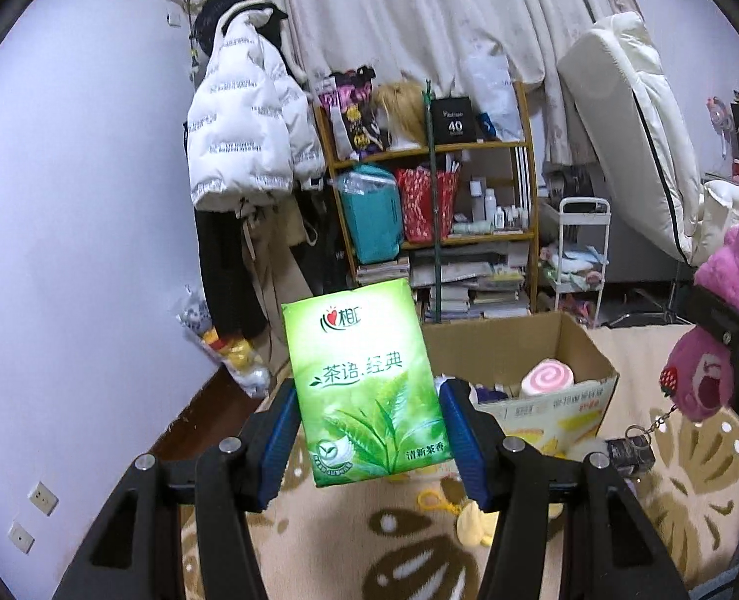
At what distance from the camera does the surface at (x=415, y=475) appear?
10.8in
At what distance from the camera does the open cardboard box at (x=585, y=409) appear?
8.6in
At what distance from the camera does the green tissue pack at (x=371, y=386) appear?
4.0in
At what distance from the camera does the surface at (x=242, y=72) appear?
24.2in
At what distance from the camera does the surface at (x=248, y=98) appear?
24.7in
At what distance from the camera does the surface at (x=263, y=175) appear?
26.6in
